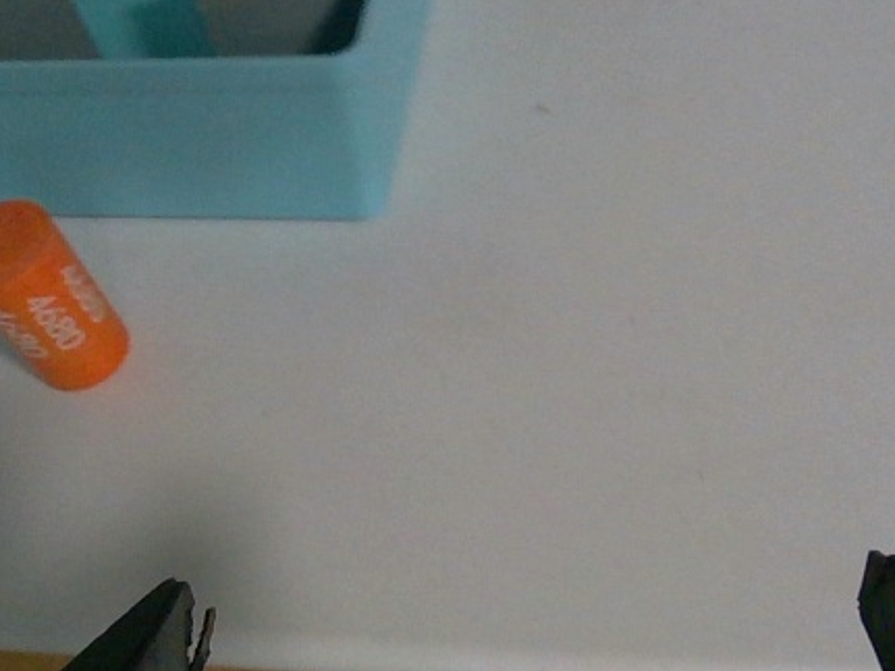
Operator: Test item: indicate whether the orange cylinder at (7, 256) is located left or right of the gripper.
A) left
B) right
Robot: A
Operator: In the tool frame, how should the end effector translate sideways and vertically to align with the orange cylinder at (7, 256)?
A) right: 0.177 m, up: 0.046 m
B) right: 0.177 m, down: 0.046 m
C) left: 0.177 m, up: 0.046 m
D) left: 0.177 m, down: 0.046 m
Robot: D
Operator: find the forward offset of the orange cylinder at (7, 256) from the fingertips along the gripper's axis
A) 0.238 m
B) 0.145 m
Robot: A
